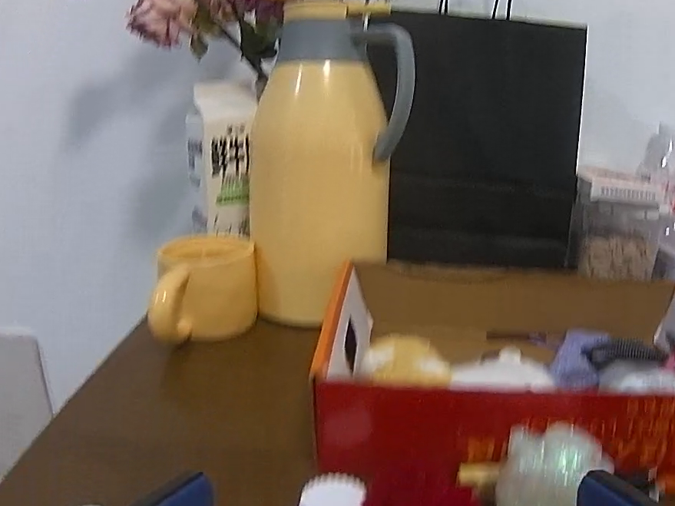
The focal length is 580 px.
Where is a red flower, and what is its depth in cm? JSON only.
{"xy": [414, 505], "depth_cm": 26.9}
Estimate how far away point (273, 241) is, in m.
0.527
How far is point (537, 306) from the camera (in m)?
0.529
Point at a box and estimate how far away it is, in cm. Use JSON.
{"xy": [367, 429], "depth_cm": 32.1}
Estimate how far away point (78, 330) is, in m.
0.846
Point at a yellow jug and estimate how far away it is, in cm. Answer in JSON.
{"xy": [324, 141], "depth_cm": 48.7}
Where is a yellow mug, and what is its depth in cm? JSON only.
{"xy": [205, 297], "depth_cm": 49.6}
